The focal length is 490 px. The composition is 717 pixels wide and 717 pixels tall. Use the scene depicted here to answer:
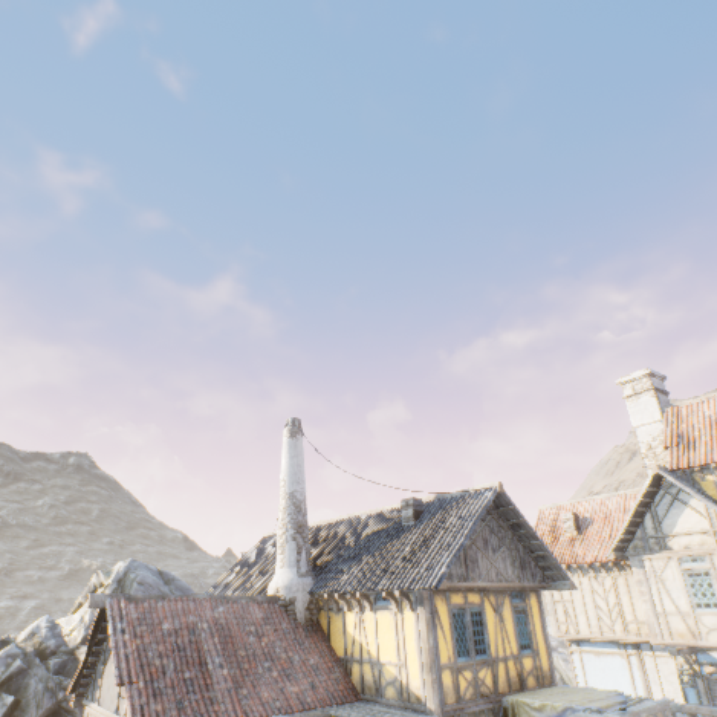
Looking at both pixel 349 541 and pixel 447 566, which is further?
pixel 349 541

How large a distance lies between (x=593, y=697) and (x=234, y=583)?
13621 mm

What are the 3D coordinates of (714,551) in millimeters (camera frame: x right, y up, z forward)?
(11921, -6733, 17354)

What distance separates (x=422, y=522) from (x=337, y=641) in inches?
182

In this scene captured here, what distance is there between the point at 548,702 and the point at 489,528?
471 cm

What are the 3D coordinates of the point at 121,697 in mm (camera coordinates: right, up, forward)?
(-5379, -7761, 9873)

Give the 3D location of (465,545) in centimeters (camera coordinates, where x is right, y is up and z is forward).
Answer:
(307, -563, 1431)

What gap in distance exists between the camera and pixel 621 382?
77.4ft

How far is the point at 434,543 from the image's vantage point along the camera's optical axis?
13944mm

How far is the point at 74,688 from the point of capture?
1214 centimetres

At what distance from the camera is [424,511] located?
653 inches

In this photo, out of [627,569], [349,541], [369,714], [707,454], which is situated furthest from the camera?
[627,569]

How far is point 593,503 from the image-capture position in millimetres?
23907

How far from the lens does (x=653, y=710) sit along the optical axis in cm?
1230

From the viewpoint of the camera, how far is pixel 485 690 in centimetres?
1298

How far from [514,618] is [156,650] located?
10.5 meters

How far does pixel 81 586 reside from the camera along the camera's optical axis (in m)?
60.9

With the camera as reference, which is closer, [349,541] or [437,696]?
[437,696]

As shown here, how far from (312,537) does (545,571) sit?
893 centimetres

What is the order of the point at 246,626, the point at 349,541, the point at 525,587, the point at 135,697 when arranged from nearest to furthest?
the point at 135,697 → the point at 246,626 → the point at 525,587 → the point at 349,541

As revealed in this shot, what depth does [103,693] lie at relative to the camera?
11478 mm

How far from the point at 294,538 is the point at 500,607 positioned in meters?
6.84

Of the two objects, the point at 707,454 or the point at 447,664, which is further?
the point at 707,454
